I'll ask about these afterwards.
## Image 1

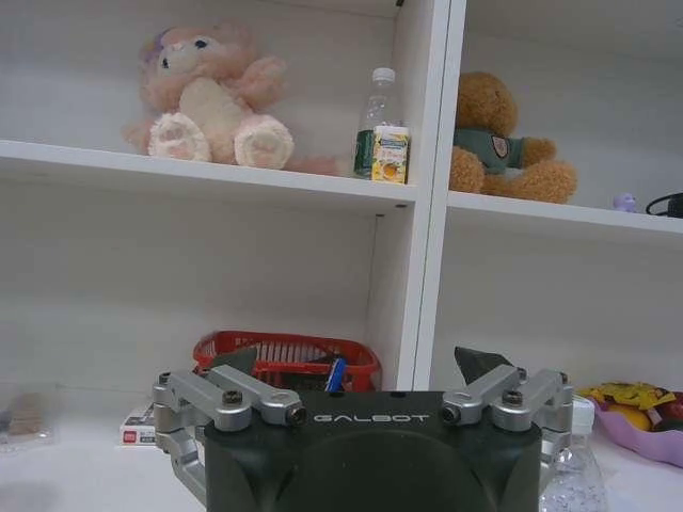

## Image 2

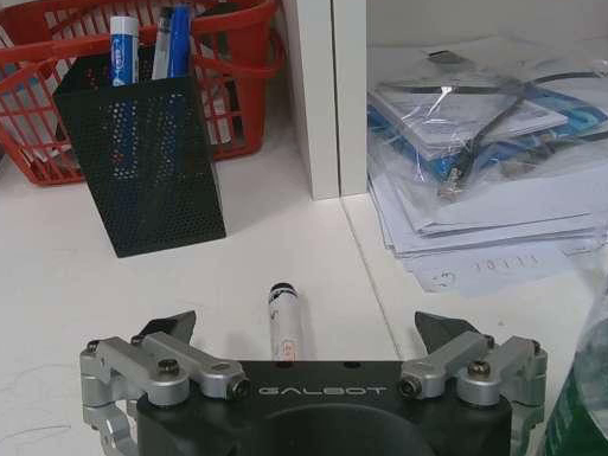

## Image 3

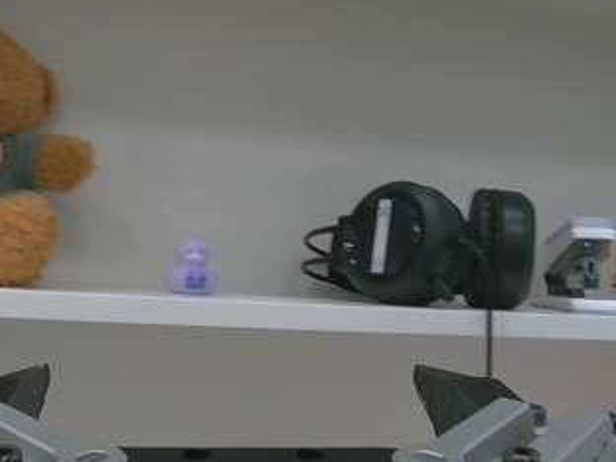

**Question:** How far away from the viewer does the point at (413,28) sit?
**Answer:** approx. 84.8cm

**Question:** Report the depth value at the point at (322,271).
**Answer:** approx. 76.3cm

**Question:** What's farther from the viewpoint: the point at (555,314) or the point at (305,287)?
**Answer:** the point at (305,287)

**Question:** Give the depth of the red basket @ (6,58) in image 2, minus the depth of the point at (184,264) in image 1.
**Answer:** -40.1cm

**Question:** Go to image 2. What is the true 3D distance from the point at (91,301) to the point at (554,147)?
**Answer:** approx. 31.2cm

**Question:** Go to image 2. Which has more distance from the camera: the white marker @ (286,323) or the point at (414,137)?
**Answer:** the point at (414,137)

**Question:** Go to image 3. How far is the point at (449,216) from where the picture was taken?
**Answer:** approx. 61.2cm

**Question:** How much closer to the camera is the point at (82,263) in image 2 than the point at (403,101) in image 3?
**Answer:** 55.1cm

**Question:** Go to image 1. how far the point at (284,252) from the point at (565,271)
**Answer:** approx. 50.0cm

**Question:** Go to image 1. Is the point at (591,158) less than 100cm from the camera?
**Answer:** yes

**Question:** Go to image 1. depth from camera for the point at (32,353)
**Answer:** approx. 66.5cm

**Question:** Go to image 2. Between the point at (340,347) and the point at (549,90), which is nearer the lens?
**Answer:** the point at (340,347)

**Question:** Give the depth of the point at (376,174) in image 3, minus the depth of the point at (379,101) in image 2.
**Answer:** 49.3cm

